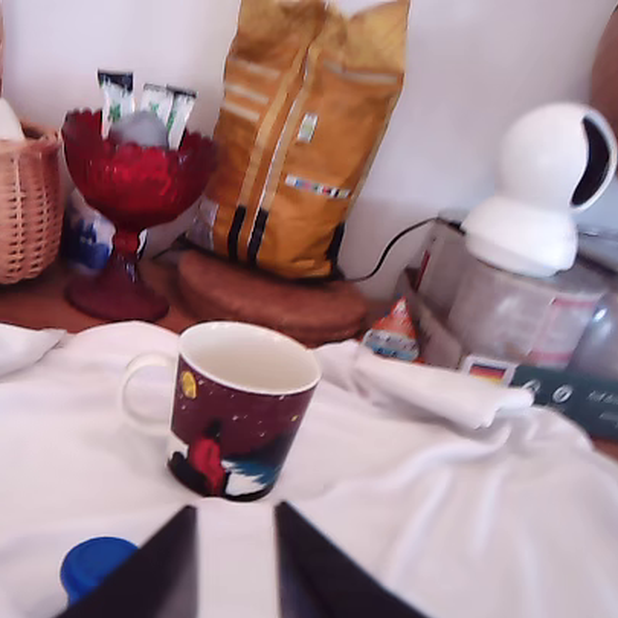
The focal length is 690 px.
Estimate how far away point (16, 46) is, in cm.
64.4
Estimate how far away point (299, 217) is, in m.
0.617
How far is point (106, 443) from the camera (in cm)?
41.7
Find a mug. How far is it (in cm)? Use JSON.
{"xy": [257, 400], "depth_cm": 35.8}
